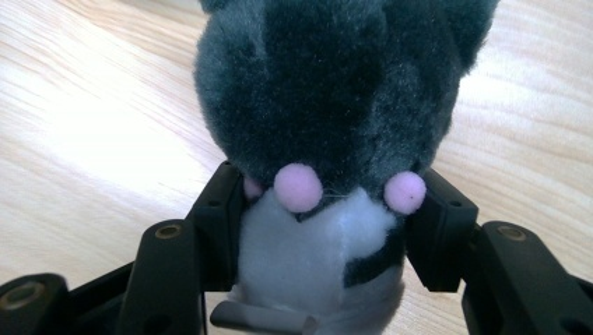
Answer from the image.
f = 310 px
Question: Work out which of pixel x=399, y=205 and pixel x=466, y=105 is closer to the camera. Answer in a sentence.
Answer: Pixel x=399, y=205 is closer to the camera.

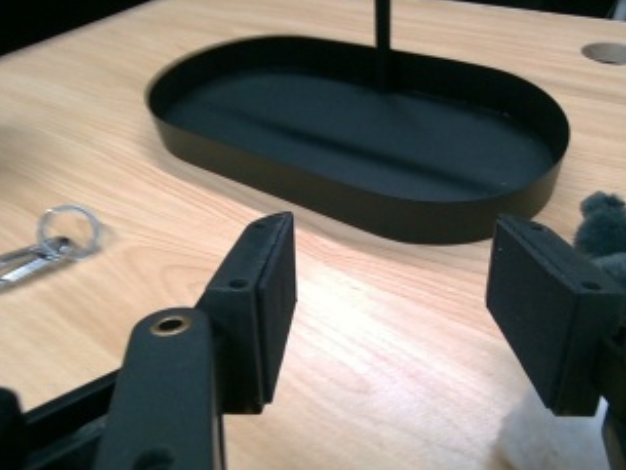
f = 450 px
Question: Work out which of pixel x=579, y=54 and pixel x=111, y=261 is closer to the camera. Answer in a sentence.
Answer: Pixel x=111, y=261 is closer to the camera.

